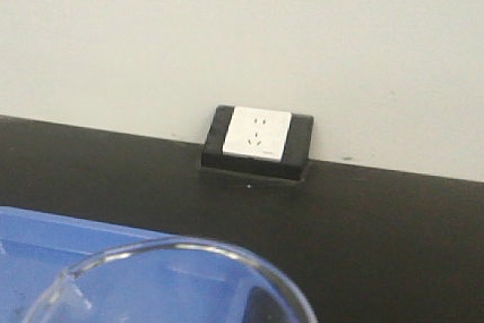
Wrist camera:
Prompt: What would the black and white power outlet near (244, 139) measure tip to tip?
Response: Around 5.8 inches

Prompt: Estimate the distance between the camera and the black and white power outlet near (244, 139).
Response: Around 31.9 inches

